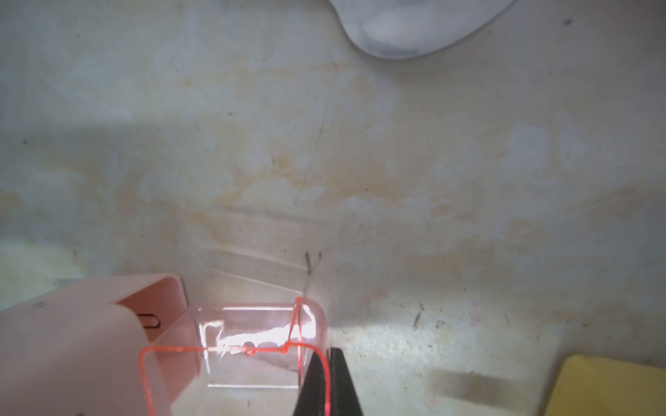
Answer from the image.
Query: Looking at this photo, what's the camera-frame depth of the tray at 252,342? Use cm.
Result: ~11.6 centimetres
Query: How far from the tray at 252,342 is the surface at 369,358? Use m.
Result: ~0.058 metres
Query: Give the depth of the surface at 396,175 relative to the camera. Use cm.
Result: ~8.9 centimetres
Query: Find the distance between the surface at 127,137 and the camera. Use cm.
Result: ~10.9 centimetres
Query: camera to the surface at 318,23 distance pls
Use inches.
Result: ~3.3 inches
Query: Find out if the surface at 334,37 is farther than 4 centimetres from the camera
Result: yes
